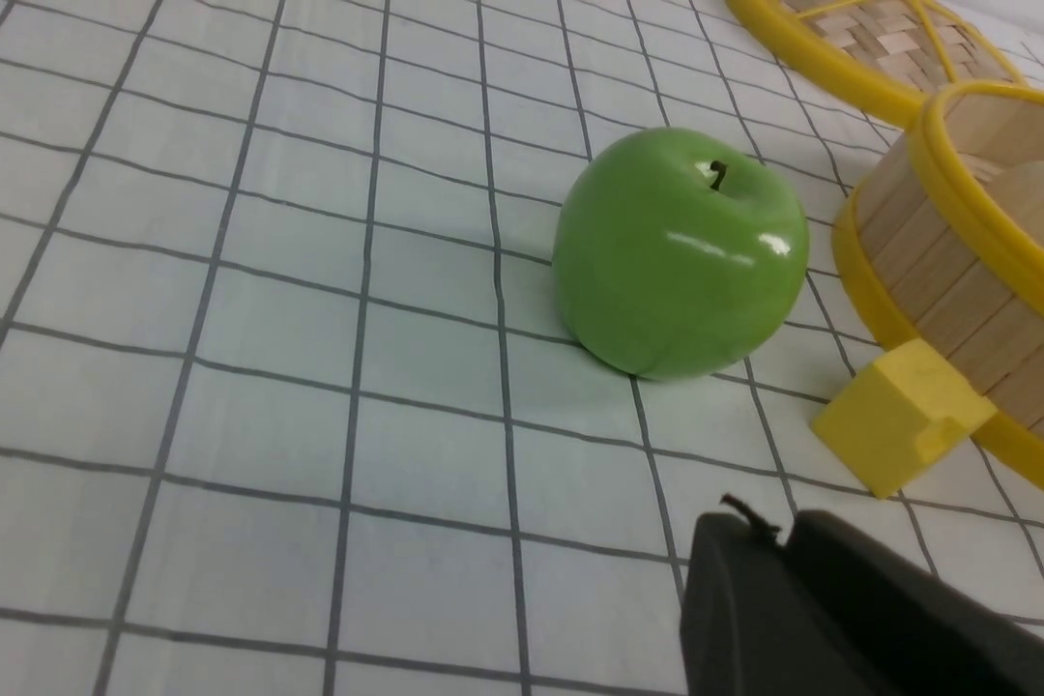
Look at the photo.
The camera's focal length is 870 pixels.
Question: Is the apple slimmer than 17 centimeters?
Answer: Yes.

Question: Determine if the apple sits right or left of the basket near 939,228 in the picture.
Answer: Left.

